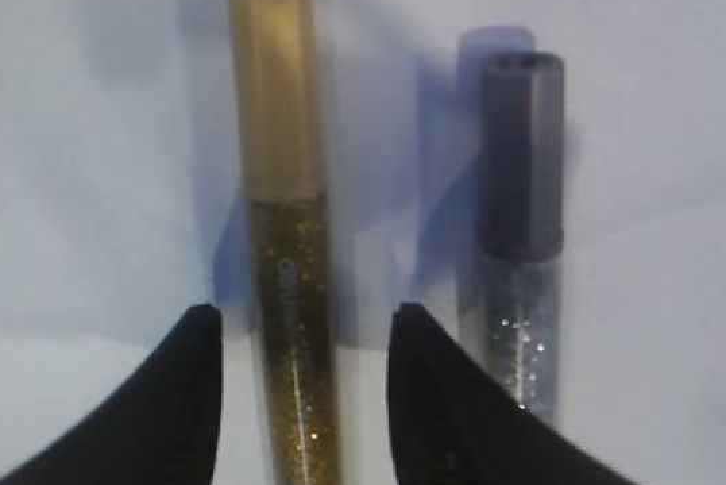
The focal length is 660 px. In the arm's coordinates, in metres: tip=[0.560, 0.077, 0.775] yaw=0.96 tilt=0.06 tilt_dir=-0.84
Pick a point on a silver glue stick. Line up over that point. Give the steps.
Silver glue stick: pixel (521, 214)
Going straight down, the gripper lands at: (307, 351)
Gap right in the image ≈ 0.034 m
Gap up in the image ≈ 0.029 m
Image right, in the arm's axes = (cos(yaw), sin(yaw)) = (cos(0.96), sin(0.96)) = (0.574, 0.819)
Image up, in the arm's axes = (-sin(yaw), cos(yaw)) = (-0.819, 0.574)
Move = gap right × image right + gap up × image up = 0.034 × (0.574, 0.819) + 0.029 × (-0.819, 0.574) = (-0.004, 0.044) m
Target = tip + move = (0.560, 0.077) + (-0.004, 0.044) = (0.556, 0.121) m
Distance to move = √((-0.004)² + 0.044²) = 0.044 m
Lined up before the move (within 0.02 m)? 0.044 ≥ 0.02, so no
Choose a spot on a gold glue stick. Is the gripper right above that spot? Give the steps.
Gold glue stick: pixel (288, 278)
Going straight down, the gripper lands at: (307, 351)
Gap right in the image ≈ -0.003 m
Gap up in the image ≈ 0.017 m
Image right, in the arm's axes = (cos(yaw), sin(yaw)) = (cos(0.96), sin(0.96)) = (0.574, 0.819)
Image up, in the arm's axes = (-sin(yaw), cos(yaw)) = (-0.819, 0.574)
Move = gap right × image right + gap up × image up = -0.003 × (0.574, 0.819) + 0.017 × (-0.819, 0.574) = (-0.016, 0.007) m
Target = tip + move = (0.560, 0.077) + (-0.016, 0.007) = (0.544, 0.084) m
Distance to move = √((-0.016)² + 0.007²) = 0.017 m
Lined up (within 0.02 m)? 0.017 < 0.02, so yes
